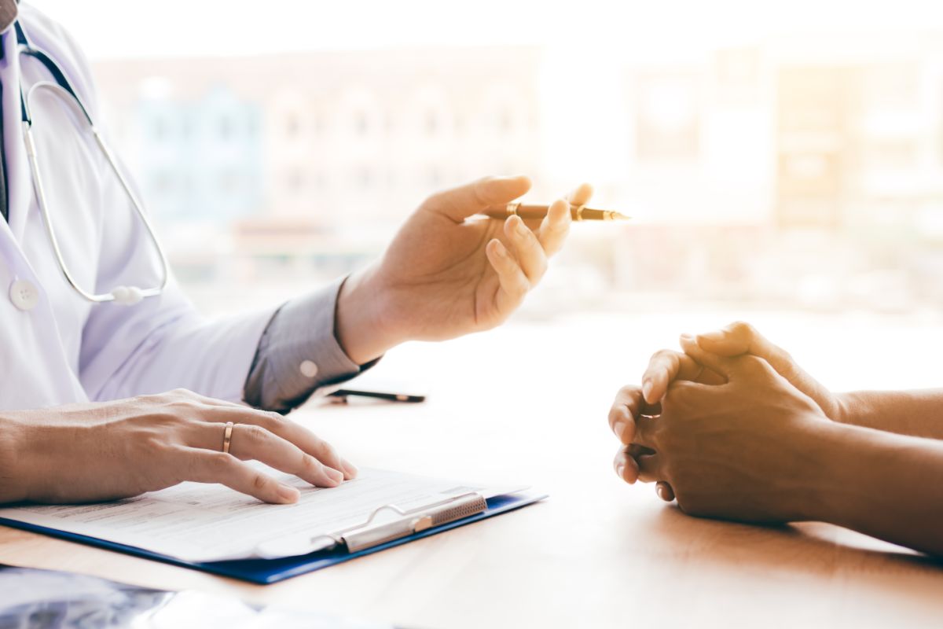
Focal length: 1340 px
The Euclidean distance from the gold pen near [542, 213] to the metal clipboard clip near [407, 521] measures 31 centimetres.
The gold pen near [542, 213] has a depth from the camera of 96 centimetres.
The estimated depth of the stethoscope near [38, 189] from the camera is 98 centimetres.
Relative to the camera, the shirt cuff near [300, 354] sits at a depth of 103 centimetres.
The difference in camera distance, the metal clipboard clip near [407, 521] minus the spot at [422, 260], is -28 centimetres.
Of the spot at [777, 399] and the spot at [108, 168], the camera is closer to the spot at [777, 399].
